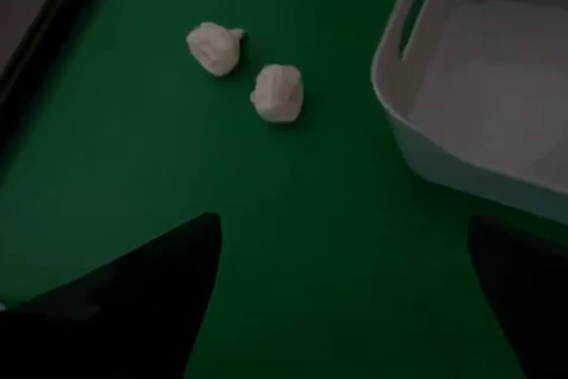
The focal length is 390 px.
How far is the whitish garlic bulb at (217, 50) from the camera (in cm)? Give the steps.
True size ≈ 3.5 cm
Opposite edges: (187, 43), (239, 55)
Size in pixels = √((239 − 187)² + (55 − 43)²) = 53 px
Distance = focal length × true size / size in pixels = 390 × 3.5 / 53 = 25.8 cm
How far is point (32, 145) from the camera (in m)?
0.306
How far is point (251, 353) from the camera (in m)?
0.215
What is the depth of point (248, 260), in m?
0.233
